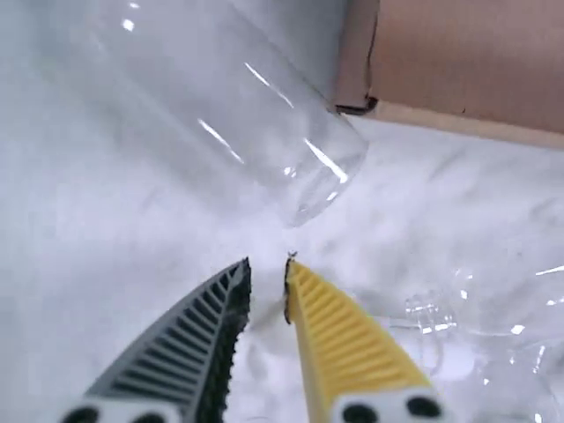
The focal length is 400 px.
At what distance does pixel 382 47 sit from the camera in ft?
0.481

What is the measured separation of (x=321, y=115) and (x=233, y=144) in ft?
0.118

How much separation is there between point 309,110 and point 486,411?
16.9cm

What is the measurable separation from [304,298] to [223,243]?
0.194 feet

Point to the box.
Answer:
[458, 62]

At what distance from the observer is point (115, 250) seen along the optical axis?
16.6 centimetres

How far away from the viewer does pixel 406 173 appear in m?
0.163

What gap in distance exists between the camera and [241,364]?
0.604 feet

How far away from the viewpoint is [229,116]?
15.2 cm

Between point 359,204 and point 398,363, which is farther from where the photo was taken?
point 359,204

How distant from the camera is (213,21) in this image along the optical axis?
144 millimetres

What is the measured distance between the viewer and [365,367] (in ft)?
0.301

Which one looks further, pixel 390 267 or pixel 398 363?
pixel 390 267

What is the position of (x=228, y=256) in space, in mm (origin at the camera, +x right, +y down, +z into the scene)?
(-23, 19, 169)

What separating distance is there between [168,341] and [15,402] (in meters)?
0.143

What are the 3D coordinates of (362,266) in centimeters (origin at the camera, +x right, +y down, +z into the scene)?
(3.4, 2.3, 17.3)

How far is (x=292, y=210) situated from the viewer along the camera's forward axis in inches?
6.46
